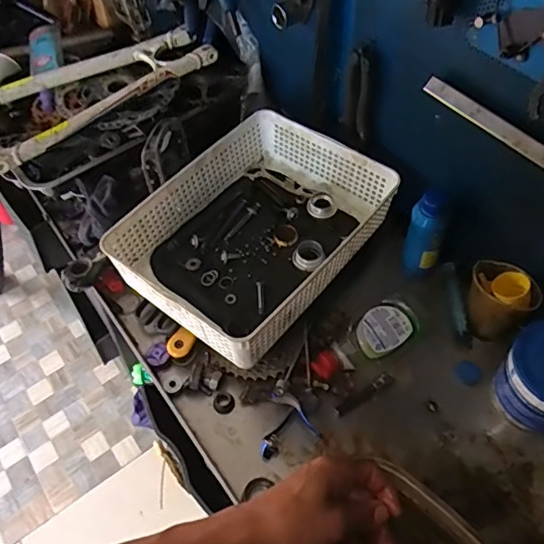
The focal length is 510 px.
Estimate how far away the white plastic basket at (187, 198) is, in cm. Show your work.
Endpoints: (332, 139), (168, 317)
True size ≈ 32.8 cm
Apparent size = √((332 − 168)² + (317 − 139)²) = 242 px
Distance from the camera = focal length × true size / apparent size = 510 × 32.8 / 242 = 69.1 cm
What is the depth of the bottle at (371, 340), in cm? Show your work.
Endpoints: (321, 379), (410, 307)
True size ≈ 14.7 cm
Apparent size = √((410 − 321)² + (379 − 307)²) = 114 px
Distance from the camera = focal length × true size / apparent size = 510 × 14.7 / 114 = 65.8 cm
